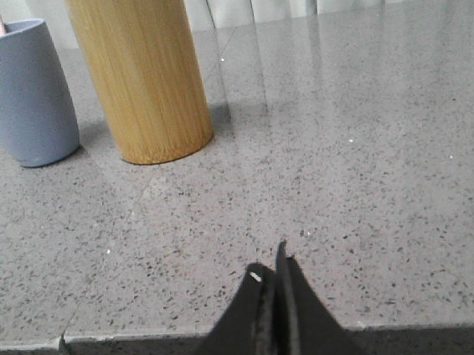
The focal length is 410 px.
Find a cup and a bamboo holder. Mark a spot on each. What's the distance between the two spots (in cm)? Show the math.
Cup: at (33, 93), depth ≈ 31.7 cm
Bamboo holder: at (138, 73), depth ≈ 28.5 cm
Difference in the image plane ≈ 8.9 cm
Depth difference = 31.7 − 28.5 = 3.2 cm
Straight-line distance = √(difference in the image plane² + depth difference²) = √(8.9² + 3.2²) = 9.5 cm
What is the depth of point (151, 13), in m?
0.272
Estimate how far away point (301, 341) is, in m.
0.075
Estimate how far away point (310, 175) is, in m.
0.277
